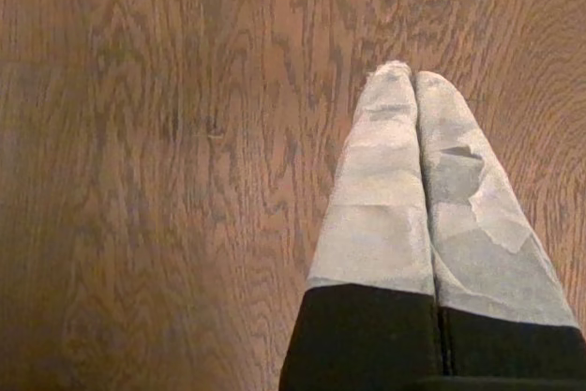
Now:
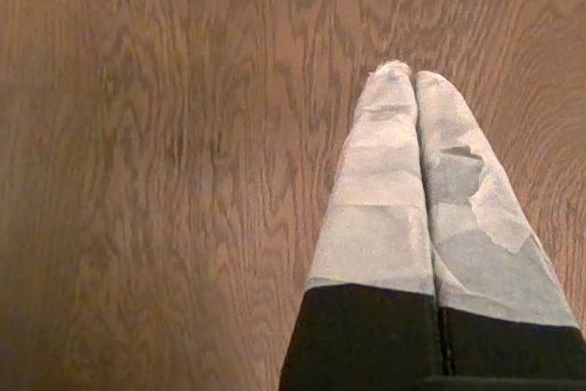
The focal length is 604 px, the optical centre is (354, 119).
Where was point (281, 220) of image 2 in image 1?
[280, 199]
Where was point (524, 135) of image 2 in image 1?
[532, 111]
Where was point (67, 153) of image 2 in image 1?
[59, 130]
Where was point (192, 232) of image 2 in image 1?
[189, 211]
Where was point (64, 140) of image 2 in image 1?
[54, 116]
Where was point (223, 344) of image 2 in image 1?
[222, 324]
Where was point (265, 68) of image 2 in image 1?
[263, 41]
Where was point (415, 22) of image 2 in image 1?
out of view
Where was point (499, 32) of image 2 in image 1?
[508, 3]
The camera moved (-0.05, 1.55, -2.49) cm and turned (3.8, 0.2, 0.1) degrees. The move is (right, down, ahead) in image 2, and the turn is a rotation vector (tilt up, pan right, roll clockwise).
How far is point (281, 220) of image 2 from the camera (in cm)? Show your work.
Match in image 1: (280, 199)
Lens distortion: small
Without the rotation = (280, 199) rotated by (-3.8, -0.2, -0.1) degrees = (277, 240)
Disparity in y = 240 − 220 = 20 px
Pixels from centre = 240 − 119 = 121 px
Depth = (focal length × move down − pixels from centre × move ahead) / disparity = (604 × 1.55 − 121 × (-2.49)) / 20 = (936.2 − (-301.29)) / 20 = 1237.49 / 20 = 61.9 cm
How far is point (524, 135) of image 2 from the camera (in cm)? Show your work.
Match in image 1: (532, 111)
Lens distortion: small
Without the rotation = (532, 111) rotated by (-3.8, -0.2, -0.1) degrees = (530, 151)
Disparity in y = 151 − 135 = 16 px
Pixels from centre = 151 − 119 = 32 px
Depth = (focal length × move down − pixels from centre × move ahead) / disparity = (604 × 1.55 − 32 × (-2.49)) / 16 = (936.2 − (-79.68)) / 16 = 1015.88 / 16 = 63.5 cm
